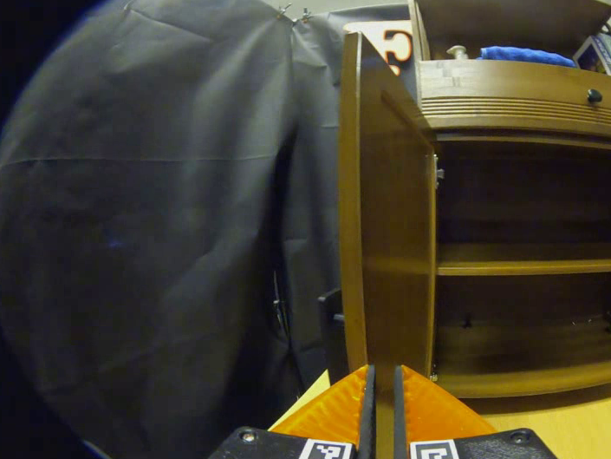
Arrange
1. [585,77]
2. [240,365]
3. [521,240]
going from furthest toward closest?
[240,365] > [521,240] > [585,77]

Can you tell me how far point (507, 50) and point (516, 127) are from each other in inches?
7.94

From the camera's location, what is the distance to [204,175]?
1.826ft

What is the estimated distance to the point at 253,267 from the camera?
2.146 feet

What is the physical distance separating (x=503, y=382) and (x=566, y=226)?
449mm

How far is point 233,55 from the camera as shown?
573mm

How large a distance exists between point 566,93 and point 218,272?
2.455 ft

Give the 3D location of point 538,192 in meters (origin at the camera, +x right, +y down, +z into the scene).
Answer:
(0.537, -0.112, 0.478)

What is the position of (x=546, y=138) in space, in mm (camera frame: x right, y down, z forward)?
(321, -157, 259)

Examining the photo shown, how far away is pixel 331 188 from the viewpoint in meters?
0.781

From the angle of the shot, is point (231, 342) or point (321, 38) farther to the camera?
point (321, 38)

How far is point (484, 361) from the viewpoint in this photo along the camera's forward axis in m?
0.463

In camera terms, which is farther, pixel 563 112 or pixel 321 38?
pixel 321 38

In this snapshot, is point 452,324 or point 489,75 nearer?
point 489,75

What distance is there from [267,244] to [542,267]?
1.924 feet

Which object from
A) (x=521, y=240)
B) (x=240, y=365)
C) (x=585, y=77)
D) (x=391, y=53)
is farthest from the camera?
(x=391, y=53)

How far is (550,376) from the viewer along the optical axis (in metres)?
0.318

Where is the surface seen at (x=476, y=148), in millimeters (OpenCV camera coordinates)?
(270, -158, 375)

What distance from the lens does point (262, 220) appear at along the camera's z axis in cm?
65.9

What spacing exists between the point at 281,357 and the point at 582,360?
0.802 meters

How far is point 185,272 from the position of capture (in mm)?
527

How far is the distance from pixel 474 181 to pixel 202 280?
682 mm

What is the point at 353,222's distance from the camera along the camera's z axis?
0.141 meters
